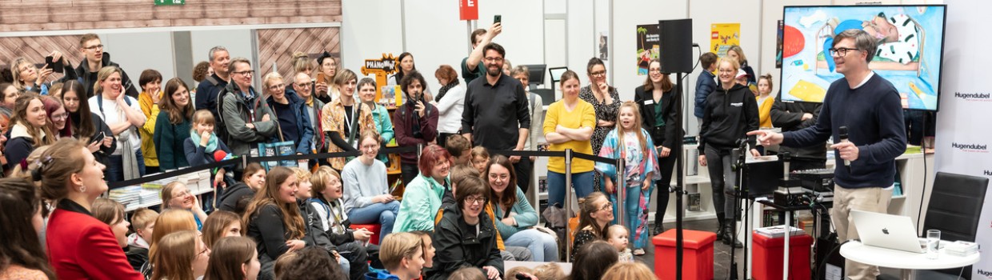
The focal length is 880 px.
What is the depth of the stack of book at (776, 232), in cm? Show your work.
Endpoints: (754, 233), (802, 229)
Actual size ~ 31.4 cm
Size in the image = sqrt((802 - 754)**2 + (233 - 229)**2) = 48 px
Distance = focal length * actual size / size in the image = 880 * 31.4 / 48 = 575.7 cm
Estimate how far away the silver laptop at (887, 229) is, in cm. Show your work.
Endpoints: (850, 210), (924, 252)
Actual size ~ 41.6 cm
Size in the image = sqrt((924 - 850)**2 + (252 - 210)**2) = 85 px
Distance = focal length * actual size / size in the image = 880 * 41.6 / 85 = 430.7 cm
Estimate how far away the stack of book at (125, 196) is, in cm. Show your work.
Endpoints: (108, 194), (141, 191)
Actual size ~ 19.1 cm
Size in the image = sqrt((141 - 108)**2 + (194 - 191)**2) = 33 px
Distance = focal length * actual size / size in the image = 880 * 19.1 / 33 = 509.3 cm
